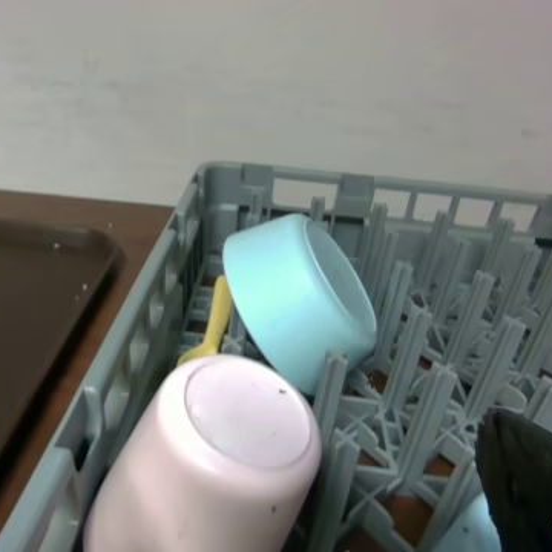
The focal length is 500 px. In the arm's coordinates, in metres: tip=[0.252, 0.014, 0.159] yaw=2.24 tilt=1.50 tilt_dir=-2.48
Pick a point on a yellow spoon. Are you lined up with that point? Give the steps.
Yellow spoon: at (218, 327)
Where the gripper would land, going straight down: below the image
Gap right in the image ≈ 0.001 m
Gap up in the image ≈ 0.212 m
Image right, in the arm's axes = (cos(yaw), sin(yaw)) = (cos(2.24), sin(2.24)) = (-0.620, 0.784)
Image up, in the arm's axes = (-sin(yaw), cos(yaw)) = (-0.784, -0.620)
Move = gap right × image right + gap up × image up = 0.001 × (-0.620, 0.784) + 0.212 × (-0.784, -0.620) = (-0.167, -0.131) m
New position = tip + move = (0.252, 0.014) + (-0.167, -0.131) = (0.085, -0.117) m
Length of the move = √((-0.167)² + (-0.131)²) = 0.212 m
Lined up (within 0.02 m)? 0.212 ≥ 0.02, so no
